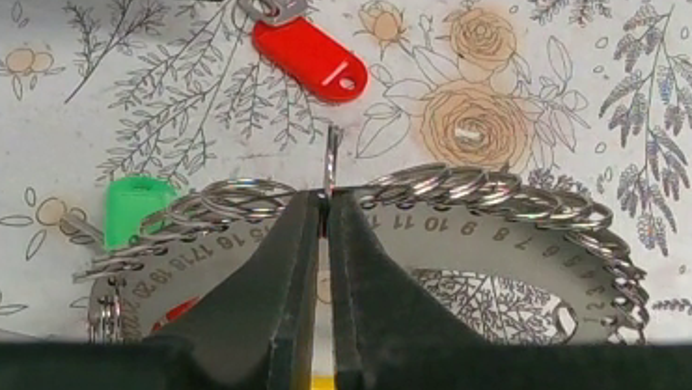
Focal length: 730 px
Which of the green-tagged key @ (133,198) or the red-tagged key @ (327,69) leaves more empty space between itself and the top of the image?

the green-tagged key

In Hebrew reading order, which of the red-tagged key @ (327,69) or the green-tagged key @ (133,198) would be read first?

the red-tagged key

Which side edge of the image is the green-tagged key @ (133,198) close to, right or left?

left

